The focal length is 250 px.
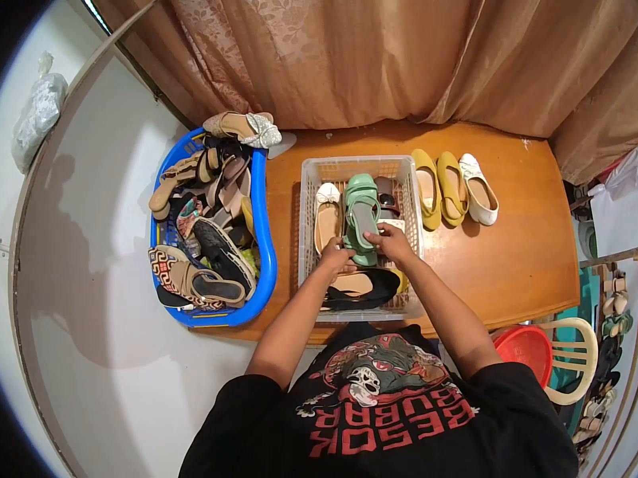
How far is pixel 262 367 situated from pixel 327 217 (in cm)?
49.4

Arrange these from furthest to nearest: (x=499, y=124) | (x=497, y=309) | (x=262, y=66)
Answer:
(x=499, y=124) > (x=497, y=309) > (x=262, y=66)

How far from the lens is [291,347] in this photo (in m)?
0.42

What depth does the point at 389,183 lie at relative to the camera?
0.72 metres

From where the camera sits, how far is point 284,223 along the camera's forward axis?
807mm

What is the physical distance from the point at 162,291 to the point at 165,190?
0.28m

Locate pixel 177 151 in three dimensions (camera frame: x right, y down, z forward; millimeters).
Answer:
(-493, -291, 699)

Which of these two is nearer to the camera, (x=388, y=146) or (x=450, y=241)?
(x=450, y=241)

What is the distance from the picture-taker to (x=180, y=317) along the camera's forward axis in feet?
1.87

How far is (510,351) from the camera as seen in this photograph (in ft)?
2.61

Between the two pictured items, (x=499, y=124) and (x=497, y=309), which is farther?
(x=499, y=124)

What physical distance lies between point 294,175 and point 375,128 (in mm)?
338

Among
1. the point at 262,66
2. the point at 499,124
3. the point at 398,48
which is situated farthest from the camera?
the point at 499,124

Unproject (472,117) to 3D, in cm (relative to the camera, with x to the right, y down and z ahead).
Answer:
(58.3, -48.0, 73.2)

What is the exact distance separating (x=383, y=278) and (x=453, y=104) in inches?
23.77

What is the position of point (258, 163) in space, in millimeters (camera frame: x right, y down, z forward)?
(-163, -198, 615)

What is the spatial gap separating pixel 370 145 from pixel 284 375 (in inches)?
29.31

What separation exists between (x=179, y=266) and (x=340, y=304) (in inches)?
17.28

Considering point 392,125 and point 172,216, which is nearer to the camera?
point 172,216

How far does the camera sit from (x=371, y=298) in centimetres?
64.3

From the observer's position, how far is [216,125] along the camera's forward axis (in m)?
0.62

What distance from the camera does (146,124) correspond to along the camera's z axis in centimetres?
64.1

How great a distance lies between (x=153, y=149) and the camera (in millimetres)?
668
